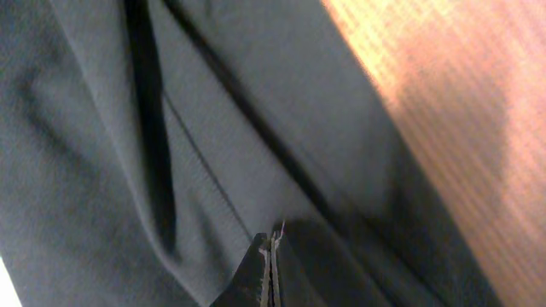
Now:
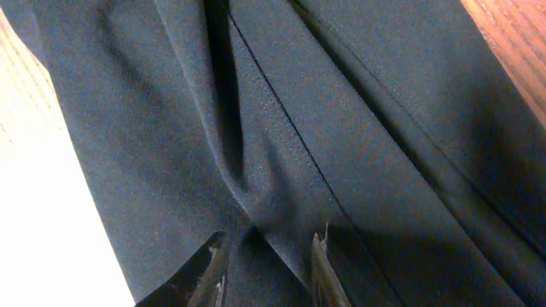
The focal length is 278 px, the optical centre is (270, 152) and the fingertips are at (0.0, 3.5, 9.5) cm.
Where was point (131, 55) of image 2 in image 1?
[58, 123]
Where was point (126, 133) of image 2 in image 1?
[51, 209]
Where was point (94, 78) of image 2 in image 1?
[14, 153]
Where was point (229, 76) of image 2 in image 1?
[160, 146]
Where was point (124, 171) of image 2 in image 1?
[48, 249]
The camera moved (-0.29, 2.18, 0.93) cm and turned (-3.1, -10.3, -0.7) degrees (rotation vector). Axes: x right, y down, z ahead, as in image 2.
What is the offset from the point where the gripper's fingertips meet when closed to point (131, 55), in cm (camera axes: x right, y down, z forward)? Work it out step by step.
Match in image 1: (58, 123)
Lens distortion: small
Without the rotation = (58, 123) rotated by (3.1, 10.3, 0.7) degrees = (127, 110)
Shift in y = 110 − 55 = 55 px
Pixels from centre = 110 − 152 = -42 px
Depth = (focal length × move down − pixels from centre × move ahead) / shift = (278 × 2.18 − (-42) × 0.93) / 55 = (606.04 − (-39.06)) / 55 = 645.1 / 55 = 11.7 cm
Right of the camera = (x − centre x) × depth / focal length = (131 − 270) × 11.7 / 278 = -5.8 cm
Down from the camera = (y − centre y) × depth / focal length = (55 − 152) × 11.7 / 278 = -4.1 cm
Offset = (right, down, depth) − fingertips = (-5.8, -4.1, 11.7) − (0.0, 3.5, 9.5) = (-5.8, -7.6, 2.2) cm
Between the fingers? no
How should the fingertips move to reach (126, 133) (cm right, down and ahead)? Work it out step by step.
Match in image 1: (51, 209)
Lens distortion: small
Without the rotation = (51, 209) rotated by (3.1, 10.3, 0.7) degrees = (124, 186)
Shift in y = 186 − 133 = 53 px
Pixels from centre = 186 − 152 = 34 px
Depth = (focal length × move down − pixels from centre × move ahead) / shift = (278 × 2.18 − 34 × 0.93) / 53 = (606.04 − 31.62) / 53 = 574.42 / 53 = 10.8 cm
Right of the camera = (x − centre x) × depth / focal length = (126 − 270) × 10.8 / 278 = -5.6 cm
Down from the camera = (y − centre y) × depth / focal length = (133 − 152) × 10.8 / 278 = -0.7 cm
Offset = (right, down, depth) − fingertips = (-5.6, -0.7, 10.8) − (0.0, 3.5, 9.5) = (-5.6, -4.2, 1.3) cm
Between the fingers? no
